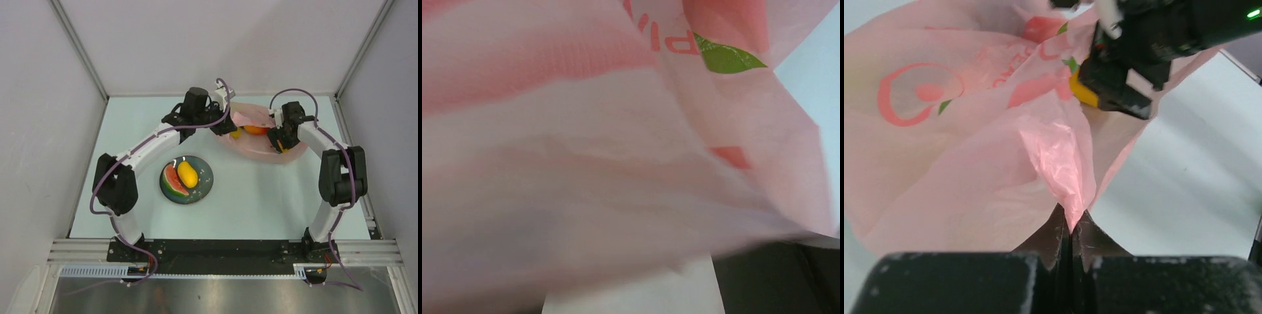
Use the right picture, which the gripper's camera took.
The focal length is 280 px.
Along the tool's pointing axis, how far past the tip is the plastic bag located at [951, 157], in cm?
Approximately 11.8 cm.
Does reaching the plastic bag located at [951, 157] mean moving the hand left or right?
Left.
